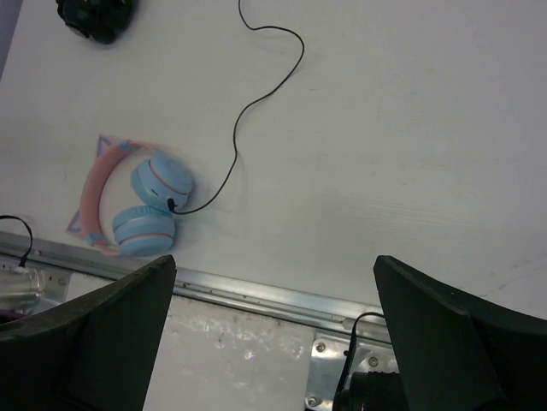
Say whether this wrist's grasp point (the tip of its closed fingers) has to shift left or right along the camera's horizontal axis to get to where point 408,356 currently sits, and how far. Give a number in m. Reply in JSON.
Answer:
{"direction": "right", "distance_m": 0.046}

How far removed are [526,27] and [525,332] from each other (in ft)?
1.540

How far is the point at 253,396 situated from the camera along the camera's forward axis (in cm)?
41.2

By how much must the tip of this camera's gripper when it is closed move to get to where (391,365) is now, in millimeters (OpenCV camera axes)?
(123, 144, 207)

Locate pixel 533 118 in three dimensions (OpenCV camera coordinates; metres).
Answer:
(0.285, -0.099, 0.369)

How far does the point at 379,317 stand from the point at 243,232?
0.203 metres

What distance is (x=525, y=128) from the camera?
0.370m

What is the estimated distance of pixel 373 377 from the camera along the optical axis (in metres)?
0.263

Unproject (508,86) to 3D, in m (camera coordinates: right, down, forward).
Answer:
(0.267, -0.140, 0.383)

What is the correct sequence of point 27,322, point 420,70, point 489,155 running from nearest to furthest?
point 27,322 → point 489,155 → point 420,70

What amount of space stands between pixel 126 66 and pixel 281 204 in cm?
39.3

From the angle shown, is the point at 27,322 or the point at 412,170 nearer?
the point at 27,322

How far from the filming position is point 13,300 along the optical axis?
52.7 centimetres

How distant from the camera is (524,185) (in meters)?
0.361

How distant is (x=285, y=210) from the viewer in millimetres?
445

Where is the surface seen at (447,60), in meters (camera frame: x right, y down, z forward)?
(0.210, -0.182, 0.411)

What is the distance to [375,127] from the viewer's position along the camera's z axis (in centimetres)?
42.6

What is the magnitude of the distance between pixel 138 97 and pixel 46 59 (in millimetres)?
271

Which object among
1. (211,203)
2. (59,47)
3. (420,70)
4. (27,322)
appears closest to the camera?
(27,322)

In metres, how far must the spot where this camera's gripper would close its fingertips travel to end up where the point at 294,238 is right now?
0.288

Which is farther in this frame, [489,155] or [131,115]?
[131,115]

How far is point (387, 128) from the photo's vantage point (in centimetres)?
42.0

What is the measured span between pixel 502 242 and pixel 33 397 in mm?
413

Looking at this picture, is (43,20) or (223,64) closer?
(223,64)

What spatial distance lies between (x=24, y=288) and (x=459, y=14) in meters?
0.748

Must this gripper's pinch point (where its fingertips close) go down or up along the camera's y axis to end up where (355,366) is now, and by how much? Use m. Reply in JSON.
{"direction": "down", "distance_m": 0.147}

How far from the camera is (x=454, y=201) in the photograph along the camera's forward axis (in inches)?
14.99
